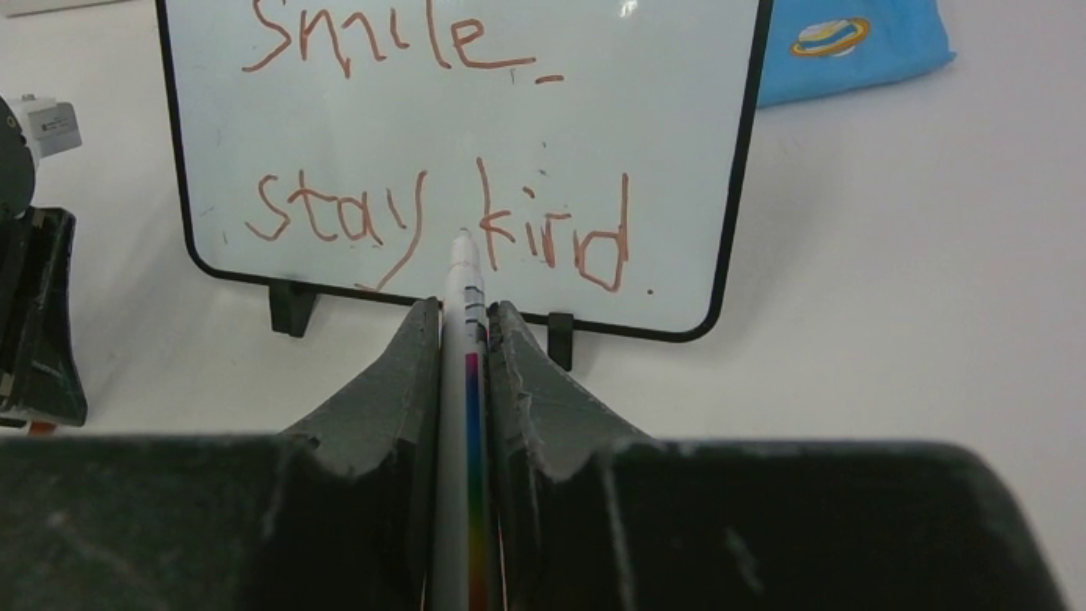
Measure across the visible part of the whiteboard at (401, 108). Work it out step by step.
Actual size ~ 29.3 cm
Opposite edges: (171, 108), (752, 108)
Size in the image = 752 - 171 = 581 px
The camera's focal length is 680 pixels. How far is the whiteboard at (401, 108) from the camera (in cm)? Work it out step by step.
Distance from the camera = focal length * actual size / size in the image = 680 * 29.3 / 581 = 34.3 cm
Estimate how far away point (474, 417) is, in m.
0.109
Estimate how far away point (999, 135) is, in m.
0.431
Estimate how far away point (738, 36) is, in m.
0.284
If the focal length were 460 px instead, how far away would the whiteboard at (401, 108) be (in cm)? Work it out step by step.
Distance from the camera = focal length * actual size / size in the image = 460 * 29.3 / 581 = 23.2 cm
